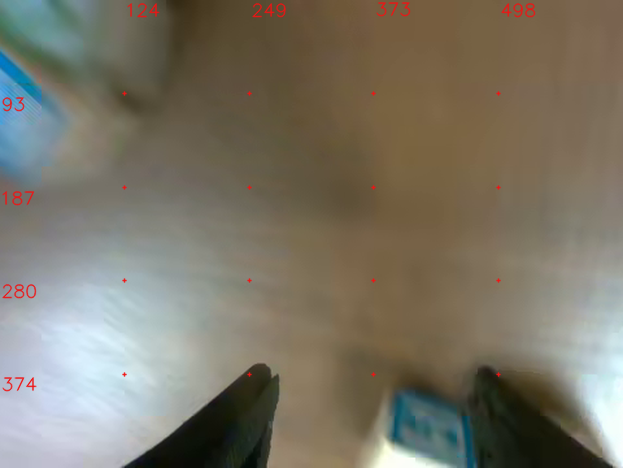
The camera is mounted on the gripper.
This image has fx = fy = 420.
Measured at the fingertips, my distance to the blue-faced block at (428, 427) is 58 mm.
